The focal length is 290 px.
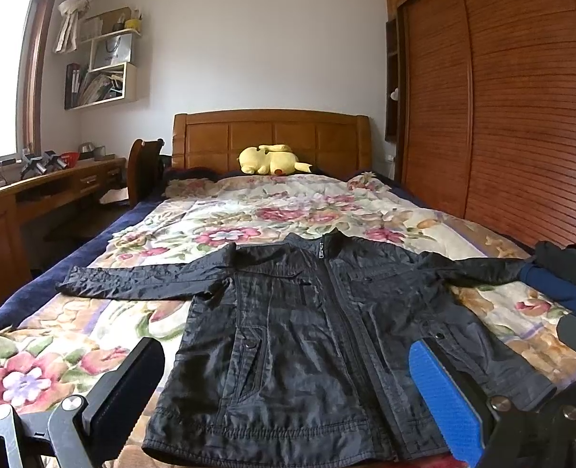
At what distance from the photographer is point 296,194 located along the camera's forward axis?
1.535 metres

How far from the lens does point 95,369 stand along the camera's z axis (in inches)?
12.13

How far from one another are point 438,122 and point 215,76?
1.488 metres

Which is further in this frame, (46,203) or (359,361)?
(46,203)

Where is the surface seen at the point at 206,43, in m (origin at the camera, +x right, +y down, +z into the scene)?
(-0.581, -1.402, 1.757)

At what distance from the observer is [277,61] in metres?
1.861

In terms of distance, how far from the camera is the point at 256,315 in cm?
42.4

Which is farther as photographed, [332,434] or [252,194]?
[252,194]

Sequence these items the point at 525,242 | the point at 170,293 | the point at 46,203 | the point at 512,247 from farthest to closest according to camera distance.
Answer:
the point at 46,203 → the point at 525,242 → the point at 512,247 → the point at 170,293

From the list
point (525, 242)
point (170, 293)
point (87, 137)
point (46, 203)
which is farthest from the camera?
point (87, 137)

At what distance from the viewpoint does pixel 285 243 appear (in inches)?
28.65

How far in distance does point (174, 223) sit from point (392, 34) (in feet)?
6.774

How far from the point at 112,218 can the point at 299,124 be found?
4.369 ft

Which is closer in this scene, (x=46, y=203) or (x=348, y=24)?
(x=46, y=203)

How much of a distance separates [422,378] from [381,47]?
244.5cm

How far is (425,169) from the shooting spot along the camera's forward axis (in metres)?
1.504

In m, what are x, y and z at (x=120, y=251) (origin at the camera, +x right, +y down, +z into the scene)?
(-0.469, 0.041, 0.730)

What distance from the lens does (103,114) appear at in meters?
1.783

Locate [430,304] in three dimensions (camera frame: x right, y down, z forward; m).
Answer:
(0.231, 0.111, 0.427)

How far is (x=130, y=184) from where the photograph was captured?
121.8cm

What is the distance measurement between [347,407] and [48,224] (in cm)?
156.9

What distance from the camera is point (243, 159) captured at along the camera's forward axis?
175.7 centimetres

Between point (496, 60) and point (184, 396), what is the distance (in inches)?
54.66
